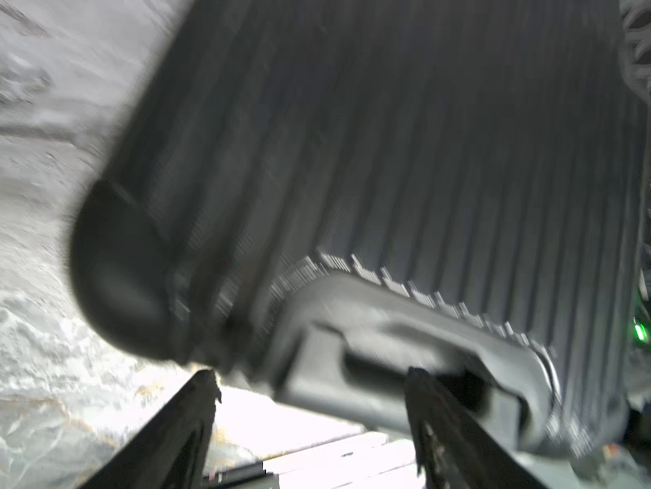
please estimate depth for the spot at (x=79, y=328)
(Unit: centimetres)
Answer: 26.6
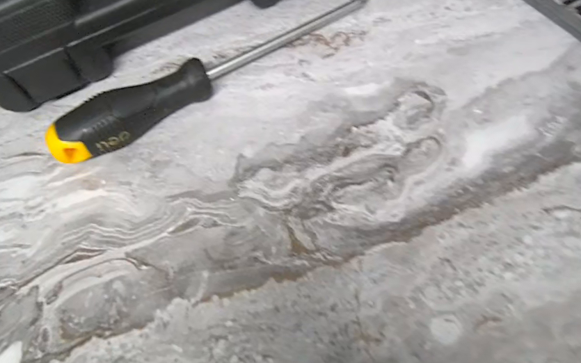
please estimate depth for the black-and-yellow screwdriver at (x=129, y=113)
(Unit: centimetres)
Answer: 23.8
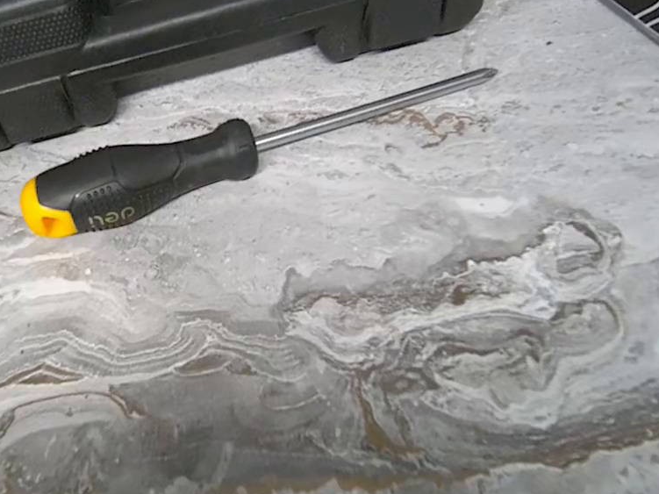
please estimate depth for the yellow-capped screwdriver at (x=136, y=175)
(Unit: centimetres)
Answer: 20.2
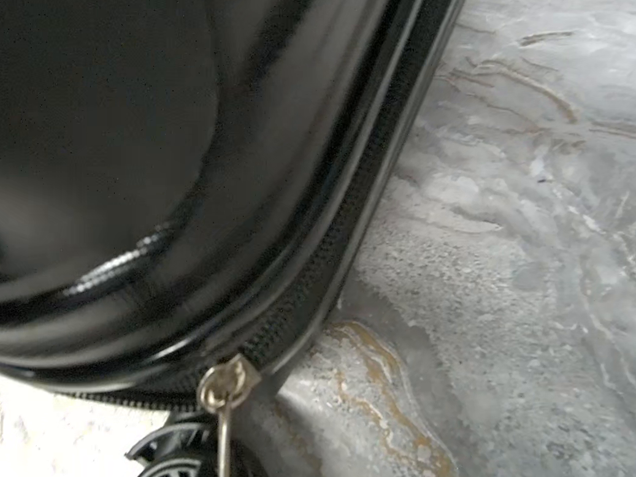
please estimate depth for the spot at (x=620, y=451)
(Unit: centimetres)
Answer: 17.4
